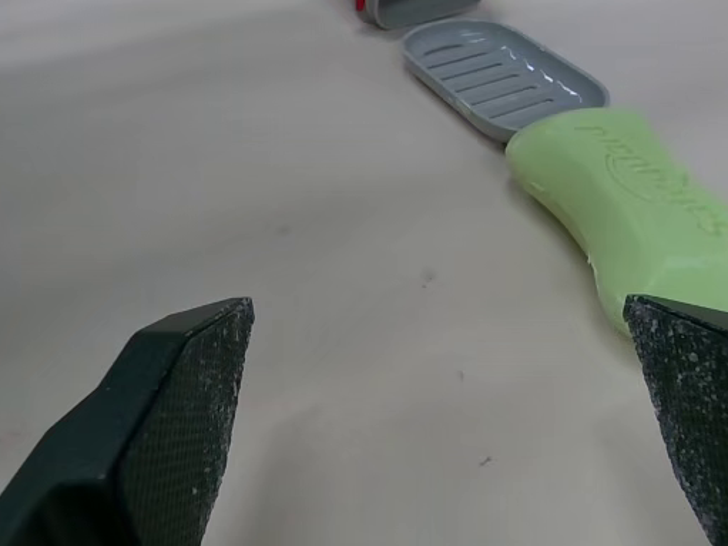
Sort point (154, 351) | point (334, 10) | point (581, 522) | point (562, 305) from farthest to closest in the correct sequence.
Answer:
1. point (334, 10)
2. point (562, 305)
3. point (581, 522)
4. point (154, 351)

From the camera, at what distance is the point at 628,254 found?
0.138m

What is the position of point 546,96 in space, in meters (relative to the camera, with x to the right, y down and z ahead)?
(0.071, -0.069, 0.213)

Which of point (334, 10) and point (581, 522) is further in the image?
point (334, 10)

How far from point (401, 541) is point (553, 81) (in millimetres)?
184

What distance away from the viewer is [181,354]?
0.072 metres

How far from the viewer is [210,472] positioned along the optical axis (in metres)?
0.081

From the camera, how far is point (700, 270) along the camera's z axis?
13.1cm

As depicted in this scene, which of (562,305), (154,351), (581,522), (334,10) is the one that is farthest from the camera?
(334,10)

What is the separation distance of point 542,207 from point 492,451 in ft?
0.295

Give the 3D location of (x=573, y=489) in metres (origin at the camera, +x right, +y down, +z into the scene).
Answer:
(0.043, 0.044, 0.112)

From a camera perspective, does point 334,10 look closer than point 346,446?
No

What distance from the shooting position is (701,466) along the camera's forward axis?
0.078 meters

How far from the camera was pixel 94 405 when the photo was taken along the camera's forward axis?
0.210 ft

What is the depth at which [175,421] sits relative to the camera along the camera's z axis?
6.9 cm

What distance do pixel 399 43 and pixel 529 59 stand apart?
0.066 m

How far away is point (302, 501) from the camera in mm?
114

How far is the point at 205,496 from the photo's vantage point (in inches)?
3.13

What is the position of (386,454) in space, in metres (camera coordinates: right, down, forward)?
(0.005, 0.039, 0.121)

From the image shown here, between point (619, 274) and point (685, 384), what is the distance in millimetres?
60

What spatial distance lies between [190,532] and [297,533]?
41 mm

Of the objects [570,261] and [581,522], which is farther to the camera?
[570,261]
